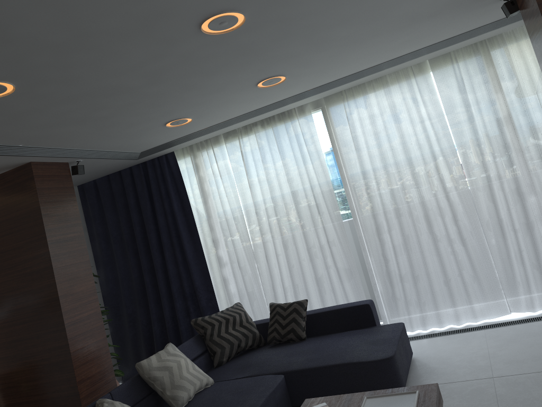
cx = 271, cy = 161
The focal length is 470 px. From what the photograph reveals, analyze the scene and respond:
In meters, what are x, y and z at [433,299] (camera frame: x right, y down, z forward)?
(1.59, 1.35, 4.57)

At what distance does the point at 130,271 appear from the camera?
5889 mm

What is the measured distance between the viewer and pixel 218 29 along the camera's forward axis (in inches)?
103

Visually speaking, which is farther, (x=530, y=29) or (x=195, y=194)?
(x=195, y=194)

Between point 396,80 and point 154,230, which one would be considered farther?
point 154,230

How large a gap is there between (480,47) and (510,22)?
46cm

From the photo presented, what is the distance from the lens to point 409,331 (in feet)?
15.3

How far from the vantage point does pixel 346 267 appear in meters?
4.97

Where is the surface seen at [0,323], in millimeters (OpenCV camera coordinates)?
(-2575, 1537, 4446)

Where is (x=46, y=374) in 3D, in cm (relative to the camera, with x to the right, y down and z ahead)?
(-203, 192, 422)

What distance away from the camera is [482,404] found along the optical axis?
2.93 meters

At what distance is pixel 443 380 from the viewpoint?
3420 mm

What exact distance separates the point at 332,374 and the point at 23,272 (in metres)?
2.95

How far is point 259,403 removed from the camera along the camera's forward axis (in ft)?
10.3

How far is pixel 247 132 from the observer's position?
5393 millimetres

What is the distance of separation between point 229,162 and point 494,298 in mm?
3078

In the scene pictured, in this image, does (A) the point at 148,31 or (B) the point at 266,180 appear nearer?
(A) the point at 148,31

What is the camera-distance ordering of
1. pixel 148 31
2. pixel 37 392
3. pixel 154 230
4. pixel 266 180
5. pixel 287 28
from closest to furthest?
pixel 148 31 < pixel 287 28 < pixel 37 392 < pixel 266 180 < pixel 154 230

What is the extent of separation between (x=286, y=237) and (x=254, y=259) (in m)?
0.47

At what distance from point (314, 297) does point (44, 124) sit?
3.23 meters

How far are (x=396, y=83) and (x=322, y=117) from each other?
2.90ft

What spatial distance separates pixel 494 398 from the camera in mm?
2961

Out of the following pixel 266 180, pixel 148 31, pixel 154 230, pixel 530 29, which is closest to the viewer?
pixel 148 31
